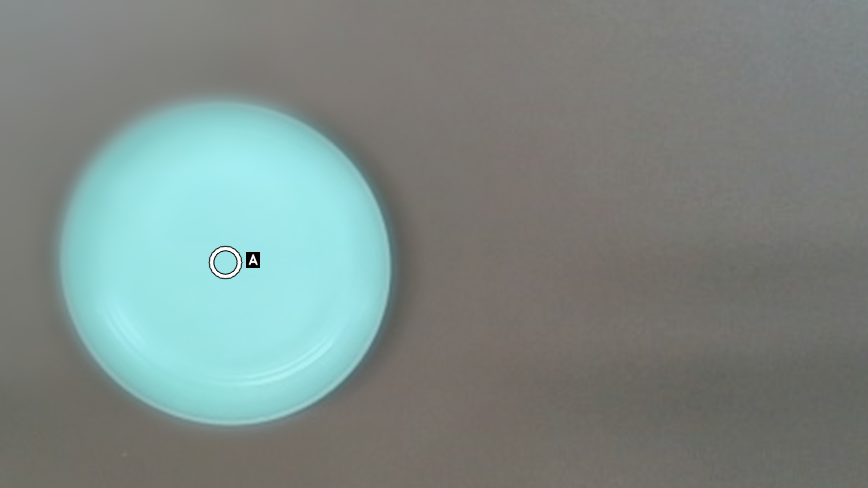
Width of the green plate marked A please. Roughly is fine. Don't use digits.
two hundred millimetres
